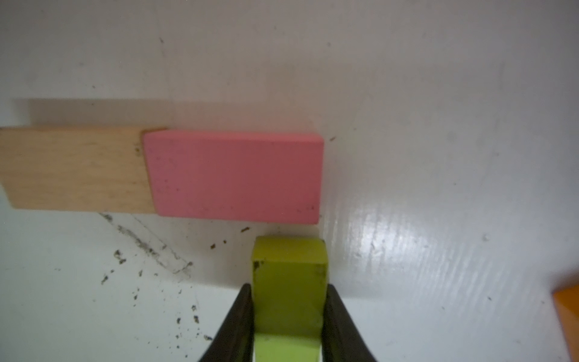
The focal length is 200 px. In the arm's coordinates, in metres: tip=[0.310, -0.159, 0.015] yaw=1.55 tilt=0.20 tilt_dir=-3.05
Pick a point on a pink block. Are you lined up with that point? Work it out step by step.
Pink block: pixel (235, 178)
Spot straight below the gripper: (289, 294)
Offset right in the image ≈ -0.018 m
Offset up in the image ≈ 0.057 m
Image right, in the arm's axes = (cos(yaw), sin(yaw)) = (cos(1.55), sin(1.55)) = (0.021, 1.000)
Image up, in the arm's axes = (-sin(yaw), cos(yaw)) = (-1.000, 0.021)
Move = offset right × image right + offset up × image up = -0.018 × (0.021, 1.000) + 0.057 × (-1.000, 0.021) = (-0.057, -0.017) m
New position = tip + move = (0.310, -0.159) + (-0.057, -0.017) = (0.253, -0.176) m
Length of the move = √((-0.057)² + (-0.017)²) = 0.059 m
Lined up (within 0.02 m)? 0.059 ≥ 0.02, so no
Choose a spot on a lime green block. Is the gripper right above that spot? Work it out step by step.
Lime green block: pixel (290, 266)
Spot straight below the gripper: (289, 294)
Offset right in the image ≈ 0.000 m
Offset up in the image ≈ 0.025 m
Image right, in the arm's axes = (cos(yaw), sin(yaw)) = (cos(1.55), sin(1.55)) = (0.021, 1.000)
Image up, in the arm's axes = (-sin(yaw), cos(yaw)) = (-1.000, 0.021)
Move = offset right × image right + offset up × image up = 0.000 × (0.021, 1.000) + 0.025 × (-1.000, 0.021) = (-0.025, 0.001) m
New position = tip + move = (0.310, -0.159) + (-0.025, 0.001) = (0.285, -0.158) m
Length of the move = √((-0.025)² + 0.001²) = 0.025 m
Lined up (within 0.02 m)? 0.025 ≥ 0.02, so no
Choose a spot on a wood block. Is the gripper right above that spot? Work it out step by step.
Wood block: pixel (72, 169)
Spot straight below the gripper: (289, 294)
Offset right in the image ≈ -0.077 m
Offset up in the image ≈ 0.058 m
Image right, in the arm's axes = (cos(yaw), sin(yaw)) = (cos(1.55), sin(1.55)) = (0.021, 1.000)
Image up, in the arm's axes = (-sin(yaw), cos(yaw)) = (-1.000, 0.021)
Move = offset right × image right + offset up × image up = -0.077 × (0.021, 1.000) + 0.058 × (-1.000, 0.021) = (-0.060, -0.076) m
New position = tip + move = (0.310, -0.159) + (-0.060, -0.076) = (0.250, -0.235) m
Length of the move = √((-0.060)² + (-0.076)²) = 0.097 m
Lined up (within 0.02 m)? 0.097 ≥ 0.02, so no
